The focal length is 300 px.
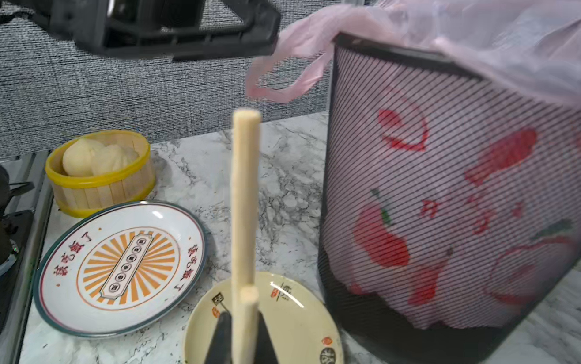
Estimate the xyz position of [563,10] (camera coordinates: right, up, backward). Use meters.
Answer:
(0.223, 0.134, -0.281)

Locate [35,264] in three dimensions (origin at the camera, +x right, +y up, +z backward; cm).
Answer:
(-34.3, -10.4, -35.3)

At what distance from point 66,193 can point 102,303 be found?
190mm

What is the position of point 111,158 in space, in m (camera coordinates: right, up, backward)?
(-0.288, 0.035, -0.433)

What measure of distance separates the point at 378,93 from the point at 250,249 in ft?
0.56

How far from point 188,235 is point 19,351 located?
208 millimetres

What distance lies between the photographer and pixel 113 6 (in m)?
0.11

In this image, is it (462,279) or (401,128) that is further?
(462,279)

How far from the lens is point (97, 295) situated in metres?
0.32

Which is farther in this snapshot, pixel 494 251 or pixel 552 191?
pixel 494 251

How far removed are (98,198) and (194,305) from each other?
224mm

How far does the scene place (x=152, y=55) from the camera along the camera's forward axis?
13.1 cm

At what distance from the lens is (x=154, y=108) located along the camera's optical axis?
2.146 feet

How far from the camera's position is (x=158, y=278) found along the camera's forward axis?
13.77 inches

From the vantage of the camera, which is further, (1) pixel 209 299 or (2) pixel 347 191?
(1) pixel 209 299

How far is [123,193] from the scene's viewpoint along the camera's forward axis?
43.3 centimetres

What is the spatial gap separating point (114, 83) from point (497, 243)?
67.5 centimetres

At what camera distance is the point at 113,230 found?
0.40 m

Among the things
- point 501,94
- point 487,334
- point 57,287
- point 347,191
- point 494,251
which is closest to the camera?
point 501,94

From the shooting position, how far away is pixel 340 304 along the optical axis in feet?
1.10

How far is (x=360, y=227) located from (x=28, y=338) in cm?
35.4

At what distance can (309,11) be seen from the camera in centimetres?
73.9

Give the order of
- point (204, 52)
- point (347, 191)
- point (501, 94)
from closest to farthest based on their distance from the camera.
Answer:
point (204, 52)
point (501, 94)
point (347, 191)
